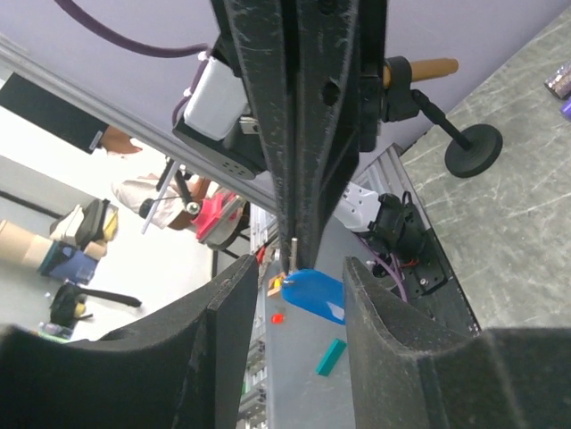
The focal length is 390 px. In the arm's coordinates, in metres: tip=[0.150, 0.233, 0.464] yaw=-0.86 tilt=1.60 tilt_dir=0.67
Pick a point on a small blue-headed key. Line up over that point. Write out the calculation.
Small blue-headed key: pixel (313, 293)
Where the gripper would land: right of the image
Gap right in the image ≈ -0.014 m
Gap up in the image ≈ 0.000 m
Image right, in the arm's axes = (cos(yaw), sin(yaw)) = (cos(-0.86), sin(-0.86)) = (0.652, -0.758)
Image up, in the arm's axes = (-sin(yaw), cos(yaw)) = (0.758, 0.652)
Move = gap right × image right + gap up × image up = -0.014 × (0.652, -0.758) + 0.000 × (0.758, 0.652) = (-0.009, 0.011) m
Target = tip + move = (0.150, 0.233) + (-0.009, 0.011) = (0.141, 0.244) m
Distance to move = √((-0.009)² + 0.011²) = 0.014 m
Lined up before moving (within 0.02 m)? 0.014 < 0.02, so yes
